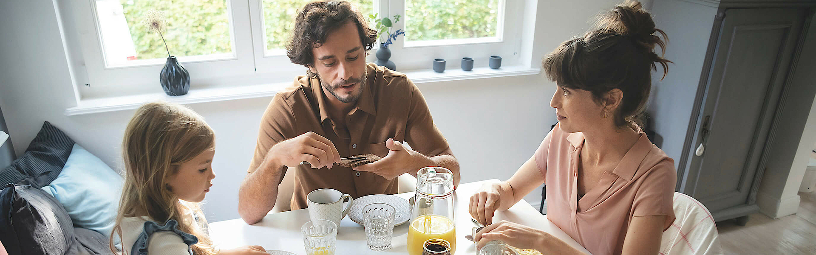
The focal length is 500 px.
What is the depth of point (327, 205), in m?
1.186
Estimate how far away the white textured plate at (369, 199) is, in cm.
133.0
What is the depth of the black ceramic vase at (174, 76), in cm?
208.2
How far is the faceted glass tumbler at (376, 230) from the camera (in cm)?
114.2
